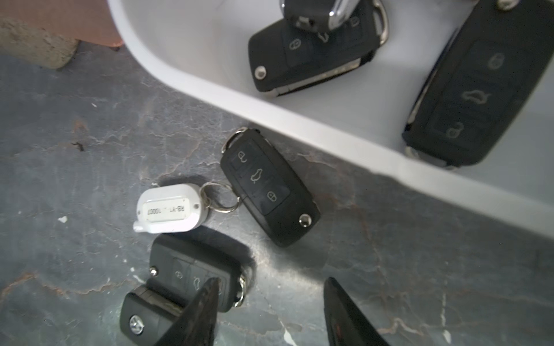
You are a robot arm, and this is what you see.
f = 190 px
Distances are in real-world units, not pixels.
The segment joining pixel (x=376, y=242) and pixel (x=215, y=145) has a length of 114 mm.
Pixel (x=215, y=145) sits 133 mm from the camera.
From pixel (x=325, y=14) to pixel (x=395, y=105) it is 54 mm.
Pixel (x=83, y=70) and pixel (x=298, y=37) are 187 mm apart.
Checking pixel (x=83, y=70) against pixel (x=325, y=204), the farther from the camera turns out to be pixel (x=83, y=70).
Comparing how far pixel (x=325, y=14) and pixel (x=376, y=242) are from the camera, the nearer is pixel (x=325, y=14).
